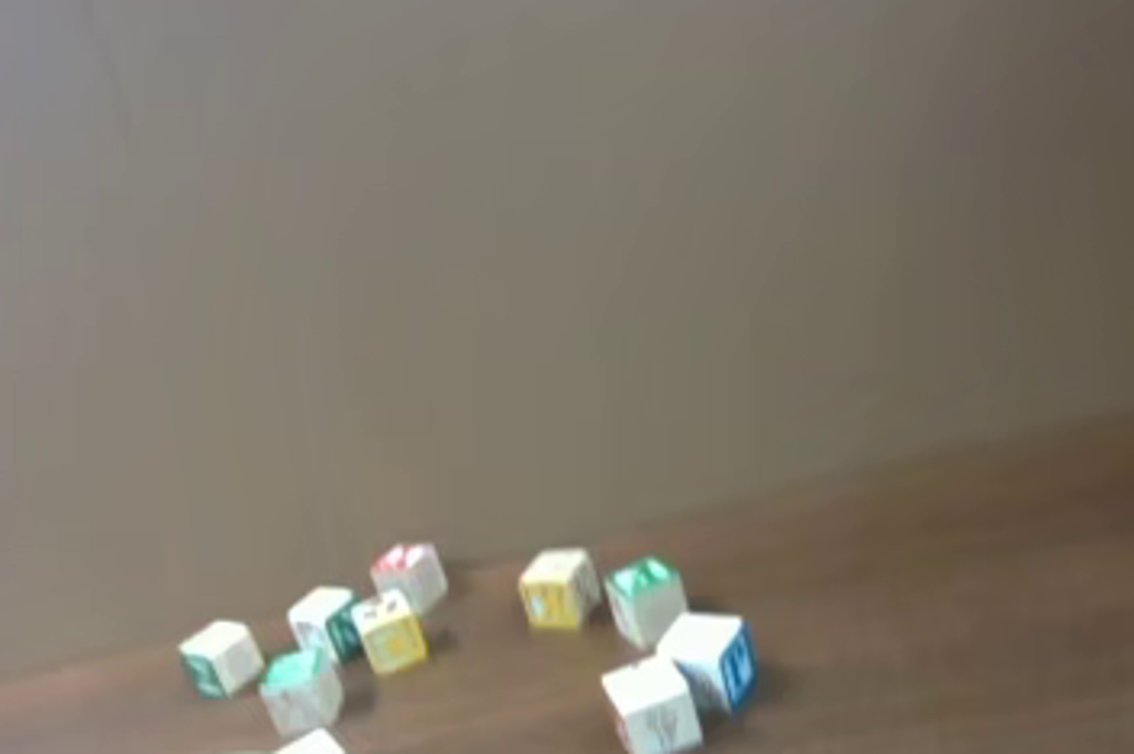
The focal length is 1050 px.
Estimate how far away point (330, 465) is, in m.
0.631
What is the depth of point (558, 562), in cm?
56.0
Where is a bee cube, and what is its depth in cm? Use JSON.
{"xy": [645, 687], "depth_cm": 43.2}
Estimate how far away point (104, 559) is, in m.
0.658
